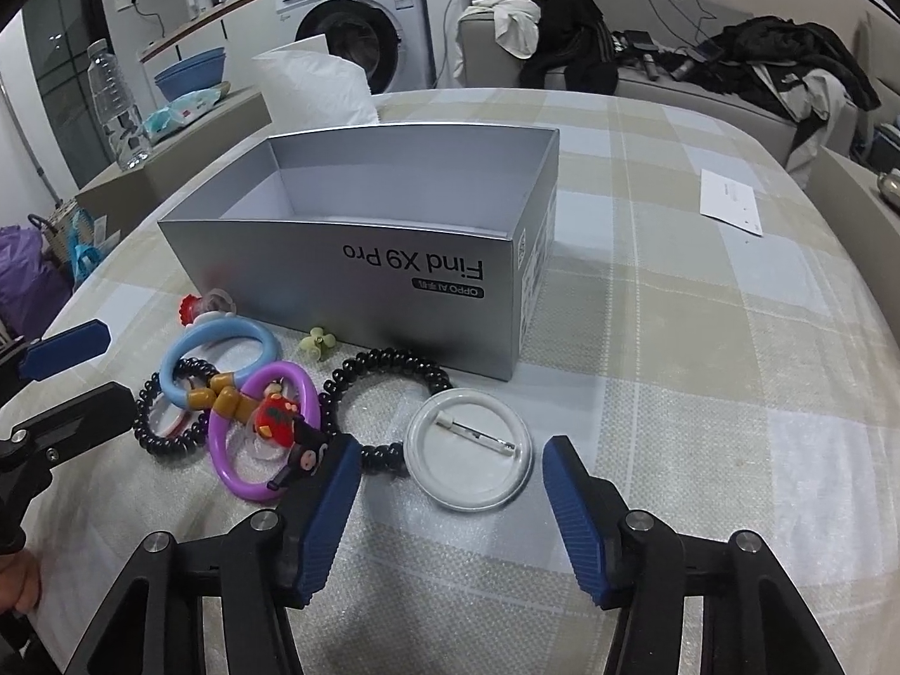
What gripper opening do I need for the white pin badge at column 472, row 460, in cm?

4.4 centimeters, roughly.

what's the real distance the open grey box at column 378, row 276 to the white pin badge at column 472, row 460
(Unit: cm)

Best guess: 6.9 centimeters.

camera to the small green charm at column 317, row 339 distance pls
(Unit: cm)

Roughly 16.2 centimeters.

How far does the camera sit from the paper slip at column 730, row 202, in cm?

Close to 22.3 centimeters.

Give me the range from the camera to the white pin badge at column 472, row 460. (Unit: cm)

The white pin badge at column 472, row 460 sits about 12.5 centimeters away.

